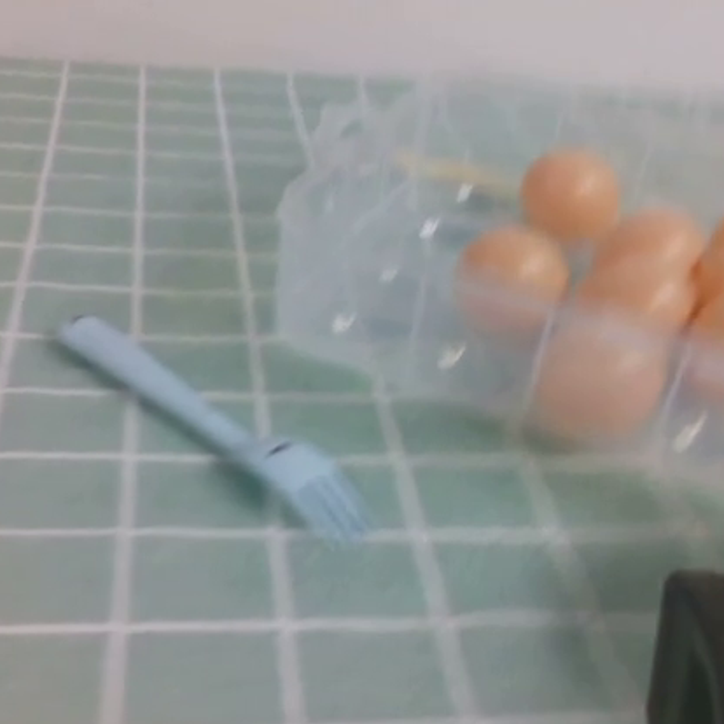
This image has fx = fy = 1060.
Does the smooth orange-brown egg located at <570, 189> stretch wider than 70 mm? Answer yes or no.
no

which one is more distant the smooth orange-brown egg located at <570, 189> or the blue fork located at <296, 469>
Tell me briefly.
The smooth orange-brown egg is further away.

